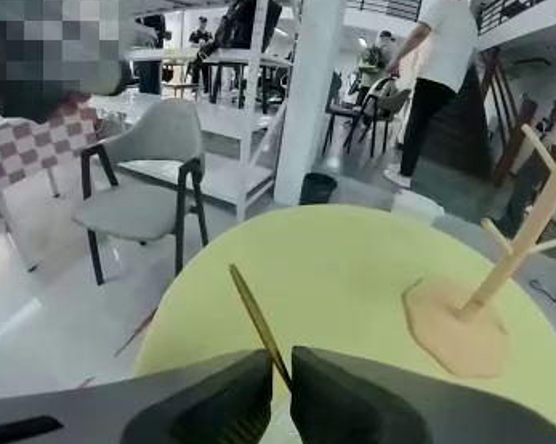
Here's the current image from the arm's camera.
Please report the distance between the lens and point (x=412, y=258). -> 36.5 cm.
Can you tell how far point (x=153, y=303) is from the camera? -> That's 106.7 cm.
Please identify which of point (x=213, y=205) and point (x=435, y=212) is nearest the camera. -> That would be point (x=435, y=212).
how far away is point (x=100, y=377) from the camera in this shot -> Estimated at 75.2 cm.
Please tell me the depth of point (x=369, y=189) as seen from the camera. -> Estimated at 180.8 cm.
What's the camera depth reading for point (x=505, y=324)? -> I'd say 24.8 cm.
